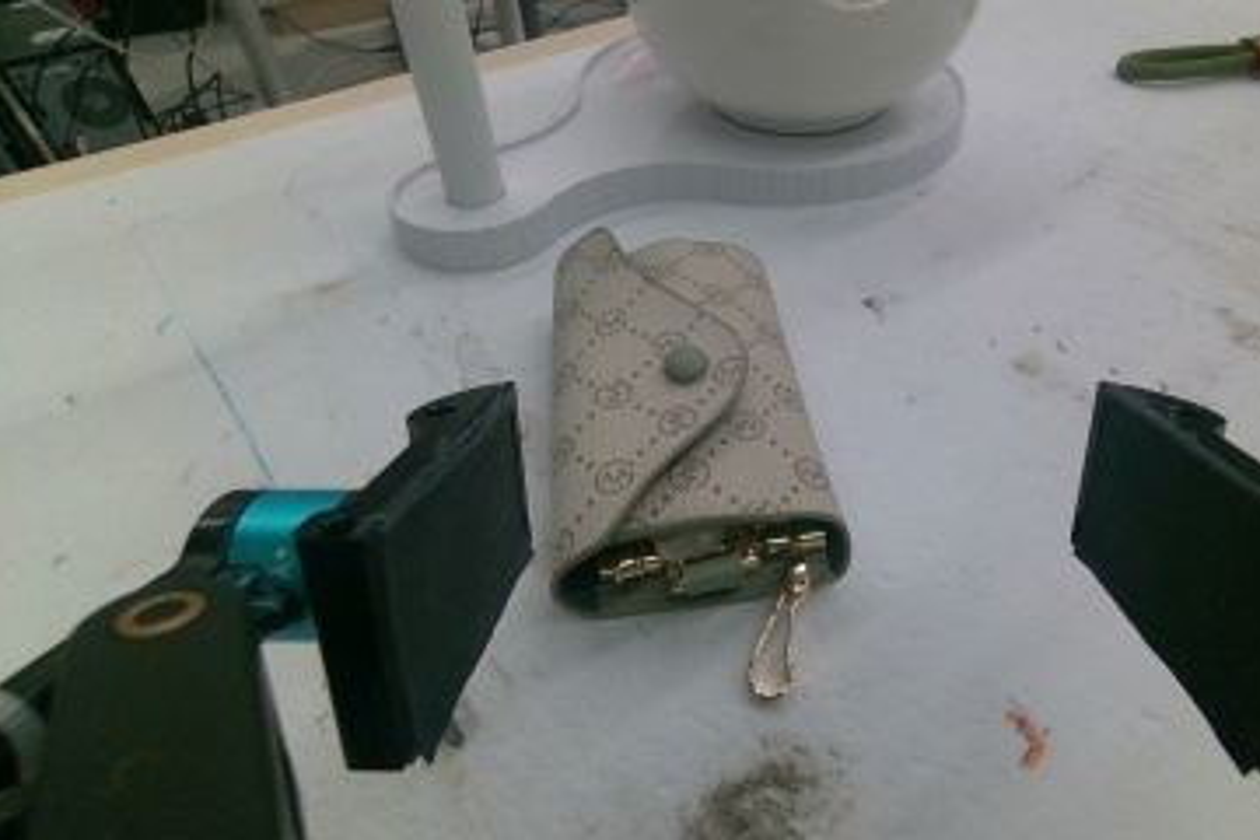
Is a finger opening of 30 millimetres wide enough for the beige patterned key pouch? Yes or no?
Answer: no
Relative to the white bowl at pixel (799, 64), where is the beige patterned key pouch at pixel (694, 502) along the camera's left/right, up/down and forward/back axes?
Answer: 30 millimetres left, 136 millimetres down, 100 millimetres back
